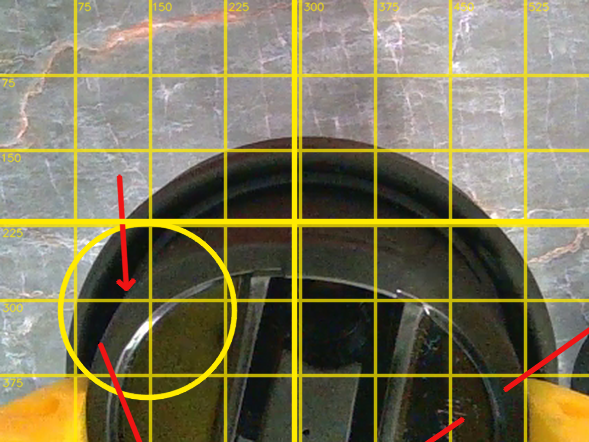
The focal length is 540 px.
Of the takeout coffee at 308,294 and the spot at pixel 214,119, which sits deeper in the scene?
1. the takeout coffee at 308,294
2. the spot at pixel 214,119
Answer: 2
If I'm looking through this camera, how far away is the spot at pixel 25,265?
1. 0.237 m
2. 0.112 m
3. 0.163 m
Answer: 1
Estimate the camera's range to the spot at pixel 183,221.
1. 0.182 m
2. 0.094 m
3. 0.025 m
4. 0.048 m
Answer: 2
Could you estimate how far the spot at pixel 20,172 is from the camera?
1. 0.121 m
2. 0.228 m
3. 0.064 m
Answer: 2
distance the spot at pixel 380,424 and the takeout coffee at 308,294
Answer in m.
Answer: 0.024 m
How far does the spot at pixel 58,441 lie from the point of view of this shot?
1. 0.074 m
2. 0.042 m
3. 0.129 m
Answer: 1
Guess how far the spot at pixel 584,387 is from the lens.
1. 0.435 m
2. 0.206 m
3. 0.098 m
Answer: 2
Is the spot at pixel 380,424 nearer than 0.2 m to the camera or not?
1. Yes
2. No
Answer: 1
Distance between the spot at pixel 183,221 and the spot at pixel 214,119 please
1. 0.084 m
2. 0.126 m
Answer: 2
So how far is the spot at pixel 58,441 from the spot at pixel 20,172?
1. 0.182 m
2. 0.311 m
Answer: 1
